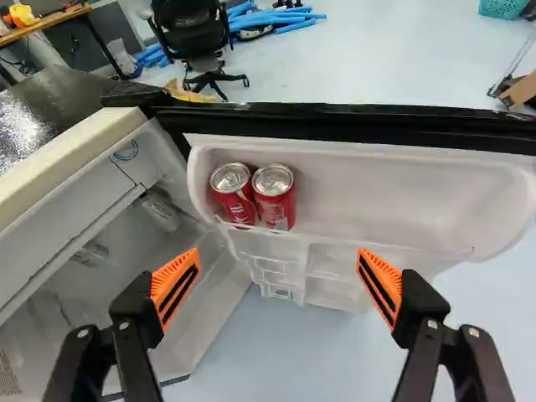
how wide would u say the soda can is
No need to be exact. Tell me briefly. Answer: Something like 2 in.
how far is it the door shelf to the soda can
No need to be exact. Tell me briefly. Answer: approx 6 in
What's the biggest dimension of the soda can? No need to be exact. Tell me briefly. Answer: Around 4 in long.
